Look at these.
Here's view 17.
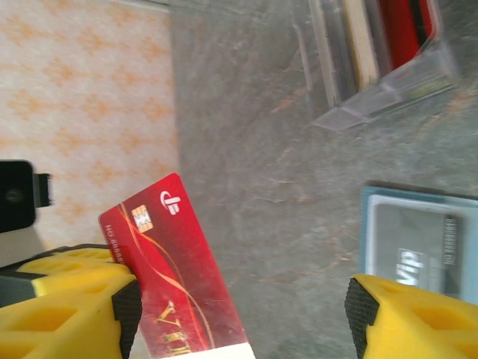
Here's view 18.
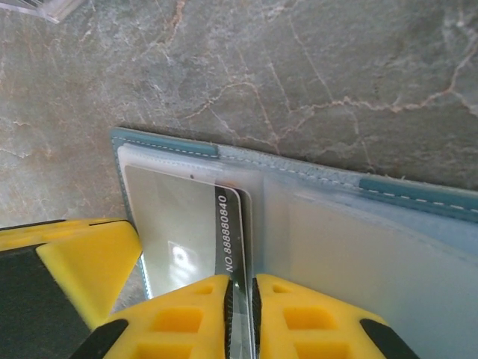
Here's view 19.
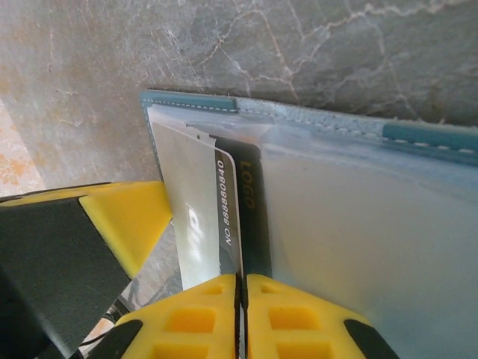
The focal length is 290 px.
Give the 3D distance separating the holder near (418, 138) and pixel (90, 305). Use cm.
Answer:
About 11.3 cm
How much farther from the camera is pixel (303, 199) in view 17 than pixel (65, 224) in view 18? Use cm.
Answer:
16.3 cm
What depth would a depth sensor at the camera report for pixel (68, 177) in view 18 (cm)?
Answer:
About 16.6 cm
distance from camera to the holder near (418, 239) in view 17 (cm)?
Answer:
About 18.4 cm
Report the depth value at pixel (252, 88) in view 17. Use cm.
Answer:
About 36.2 cm
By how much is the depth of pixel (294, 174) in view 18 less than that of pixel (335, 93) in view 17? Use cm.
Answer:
10.4 cm
